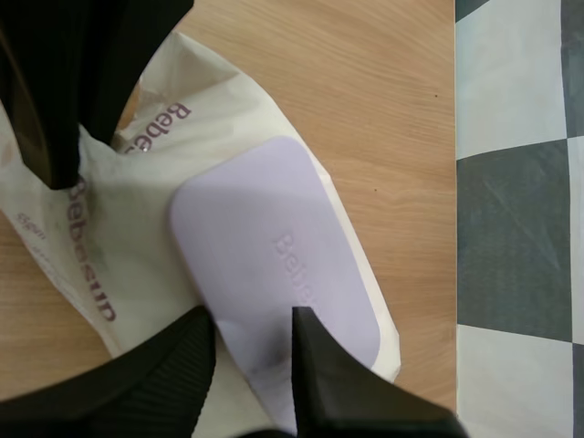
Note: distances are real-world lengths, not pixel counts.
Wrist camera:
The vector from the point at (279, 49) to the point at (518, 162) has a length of 220mm.
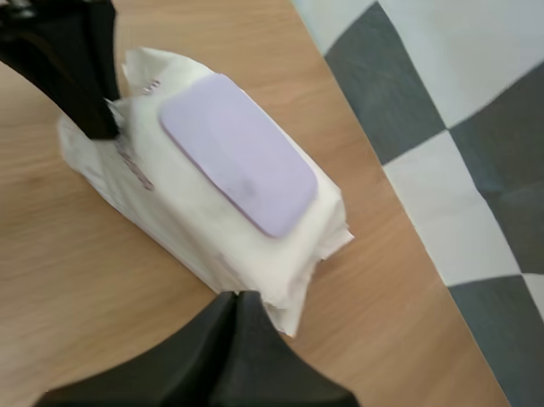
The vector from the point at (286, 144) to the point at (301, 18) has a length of 263mm.
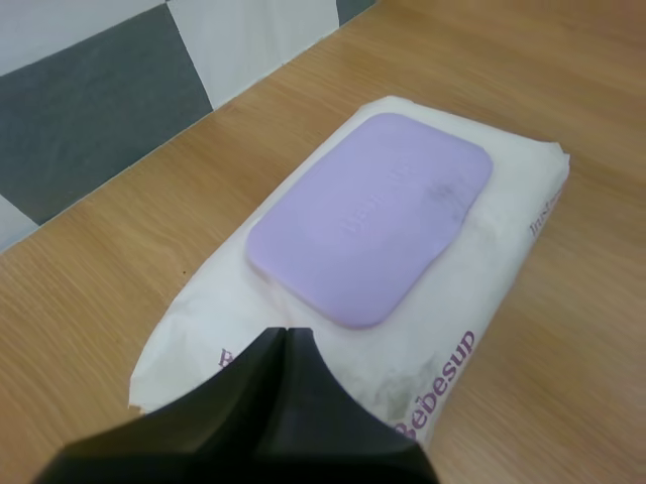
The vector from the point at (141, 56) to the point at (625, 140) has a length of 349mm.
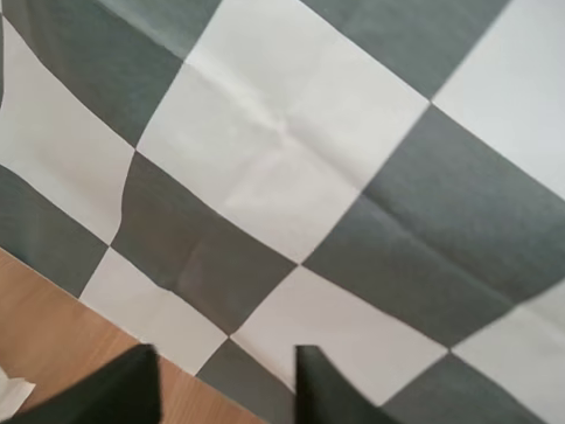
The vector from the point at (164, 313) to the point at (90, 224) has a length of 120mm.
